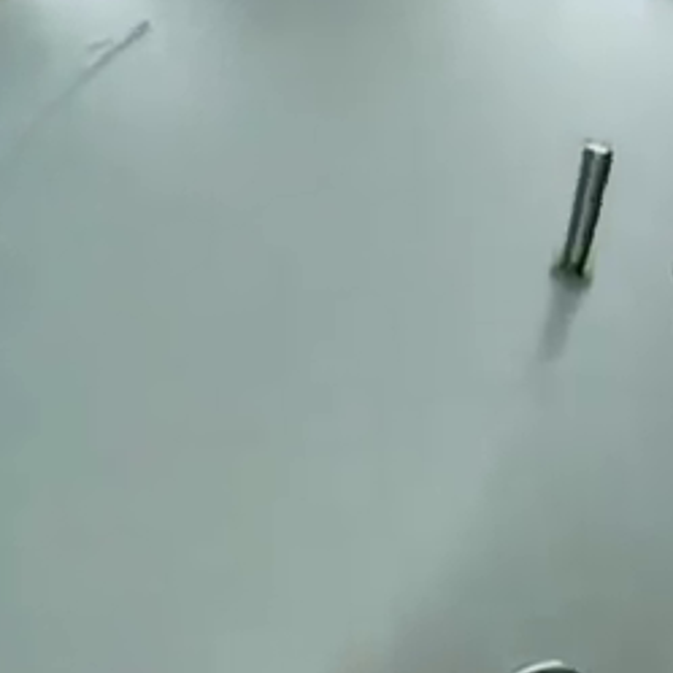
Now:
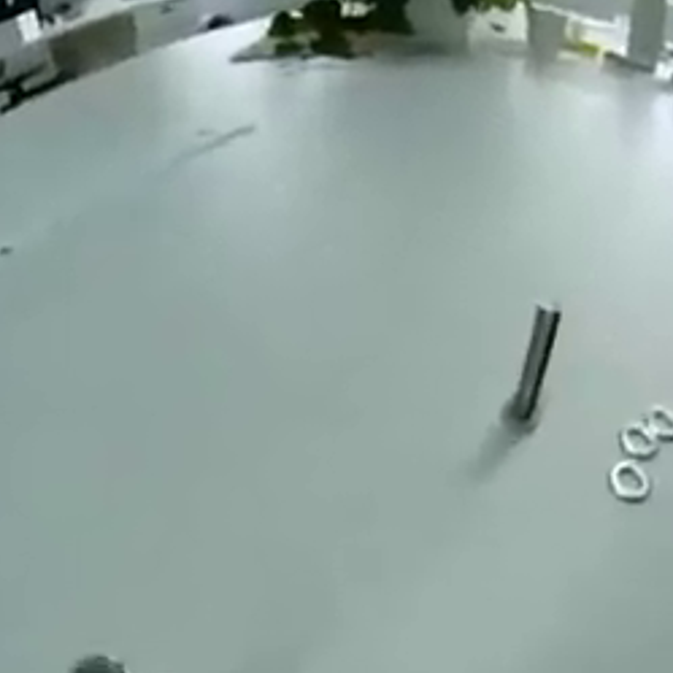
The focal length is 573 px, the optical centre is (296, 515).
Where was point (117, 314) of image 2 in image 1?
[73, 264]
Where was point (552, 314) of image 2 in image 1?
[602, 155]
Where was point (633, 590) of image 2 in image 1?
out of view
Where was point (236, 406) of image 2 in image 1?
[251, 329]
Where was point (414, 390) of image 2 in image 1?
[448, 262]
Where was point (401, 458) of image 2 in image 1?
[461, 344]
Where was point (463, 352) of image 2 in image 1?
[484, 208]
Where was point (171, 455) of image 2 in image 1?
[196, 407]
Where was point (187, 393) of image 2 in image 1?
[188, 329]
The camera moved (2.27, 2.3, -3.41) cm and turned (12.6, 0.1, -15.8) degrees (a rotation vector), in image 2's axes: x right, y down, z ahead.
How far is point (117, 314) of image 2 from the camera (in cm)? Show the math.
Same point in image 1: (73, 264)
Lens distortion: too large to triangulate
Depth ≈ 30.2 cm
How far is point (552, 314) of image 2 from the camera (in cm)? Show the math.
Same point in image 1: (602, 155)
Lens distortion: too large to triangulate
Depth ≈ 18.0 cm
